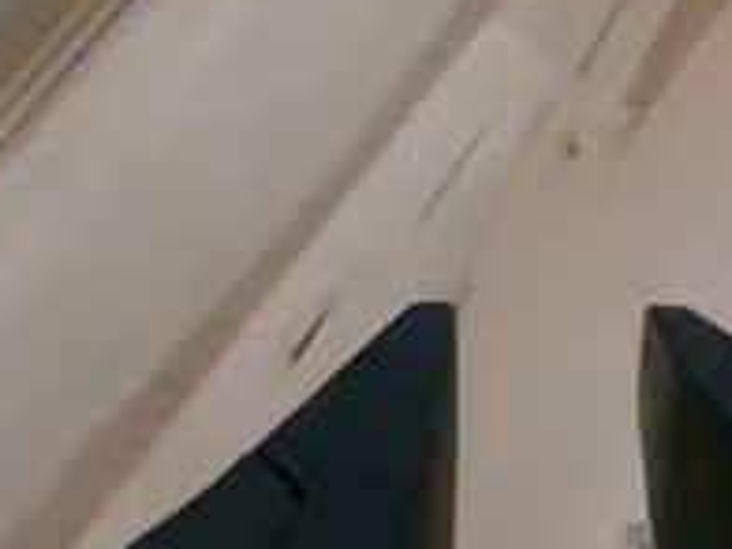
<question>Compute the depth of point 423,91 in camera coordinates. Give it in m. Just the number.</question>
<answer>0.272</answer>
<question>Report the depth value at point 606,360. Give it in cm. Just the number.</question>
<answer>25.6</answer>
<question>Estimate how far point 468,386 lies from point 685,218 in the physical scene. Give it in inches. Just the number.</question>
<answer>2.5</answer>
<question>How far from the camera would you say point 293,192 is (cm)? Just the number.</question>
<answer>26.3</answer>
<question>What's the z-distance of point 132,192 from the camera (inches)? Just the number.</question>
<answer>10.3</answer>
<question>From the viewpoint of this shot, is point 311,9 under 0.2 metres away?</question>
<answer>No.</answer>
